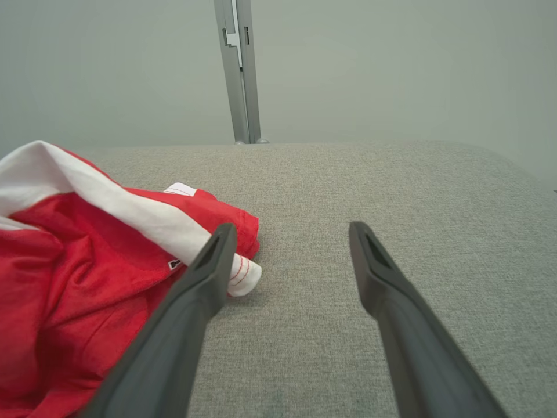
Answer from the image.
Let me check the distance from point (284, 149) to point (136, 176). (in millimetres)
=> roughly 197 millimetres
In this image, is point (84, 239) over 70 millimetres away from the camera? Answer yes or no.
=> yes
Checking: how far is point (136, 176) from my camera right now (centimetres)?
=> roughly 34.6 centimetres
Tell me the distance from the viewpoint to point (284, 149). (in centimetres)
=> roughly 41.2 centimetres
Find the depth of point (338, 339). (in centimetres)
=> roughly 17.9 centimetres
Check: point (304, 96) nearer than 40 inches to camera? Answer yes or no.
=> yes
